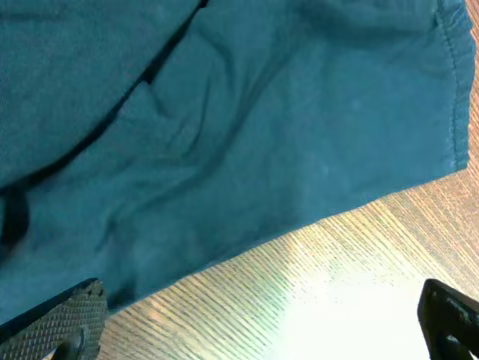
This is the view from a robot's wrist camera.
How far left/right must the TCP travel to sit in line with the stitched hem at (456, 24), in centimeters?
Best guess: 10.3cm to the right.
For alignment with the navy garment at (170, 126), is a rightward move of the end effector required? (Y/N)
N
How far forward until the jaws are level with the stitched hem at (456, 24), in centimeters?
The stitched hem at (456, 24) is 12.0cm ahead.
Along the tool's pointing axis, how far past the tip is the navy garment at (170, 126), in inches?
The navy garment at (170, 126) is 1.5in ahead.
